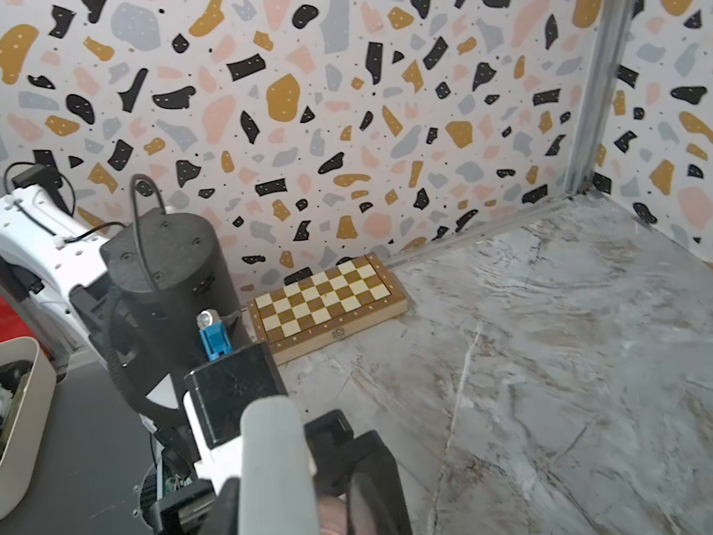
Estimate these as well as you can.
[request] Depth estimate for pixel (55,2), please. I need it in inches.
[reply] Approximately 18.6 in.
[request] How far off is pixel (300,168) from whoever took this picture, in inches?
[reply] Approximately 28.3 in.
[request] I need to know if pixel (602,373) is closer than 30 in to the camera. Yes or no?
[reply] Yes.
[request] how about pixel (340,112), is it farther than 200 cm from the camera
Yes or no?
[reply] No.
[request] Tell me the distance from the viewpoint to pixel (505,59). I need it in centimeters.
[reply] Approximately 73.9 cm.
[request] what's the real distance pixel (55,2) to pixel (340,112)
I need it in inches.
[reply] Approximately 15.9 in.
